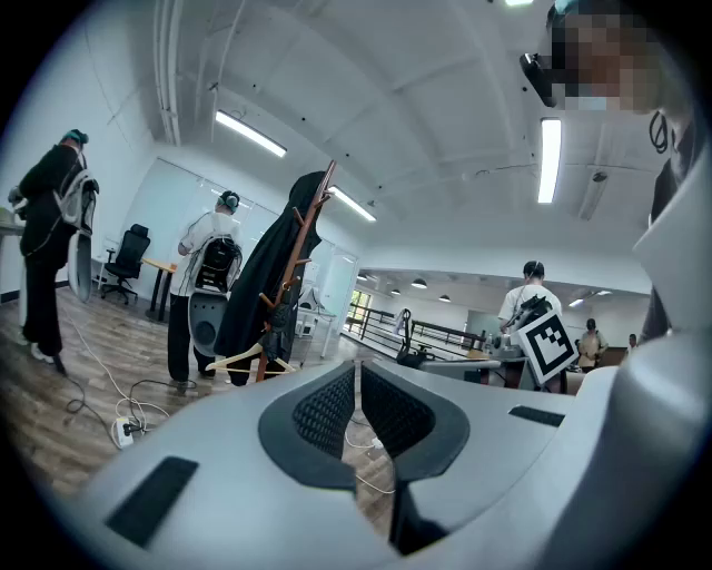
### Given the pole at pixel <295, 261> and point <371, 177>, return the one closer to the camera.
The pole at pixel <295, 261>.

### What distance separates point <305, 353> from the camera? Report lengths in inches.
It's roughly 111.5 inches from the lens.

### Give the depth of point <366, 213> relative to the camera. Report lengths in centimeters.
It's roughly 345.9 centimeters from the lens.

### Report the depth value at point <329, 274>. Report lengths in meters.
4.732 meters or so.

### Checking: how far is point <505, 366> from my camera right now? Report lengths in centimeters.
Close to 15.0 centimeters.

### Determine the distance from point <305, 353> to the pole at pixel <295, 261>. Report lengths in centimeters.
Around 258.8 centimeters.

